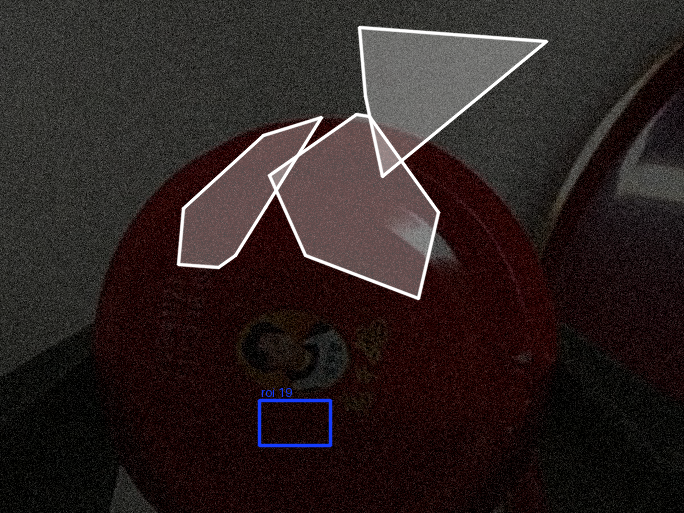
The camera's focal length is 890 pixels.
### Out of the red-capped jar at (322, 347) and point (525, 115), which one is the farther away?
point (525, 115)

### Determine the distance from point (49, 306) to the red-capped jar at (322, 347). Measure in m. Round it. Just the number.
0.18

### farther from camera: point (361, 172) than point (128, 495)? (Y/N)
N

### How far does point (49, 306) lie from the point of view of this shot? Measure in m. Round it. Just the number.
0.28

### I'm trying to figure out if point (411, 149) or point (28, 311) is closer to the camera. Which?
point (411, 149)

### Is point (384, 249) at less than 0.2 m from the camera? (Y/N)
Y

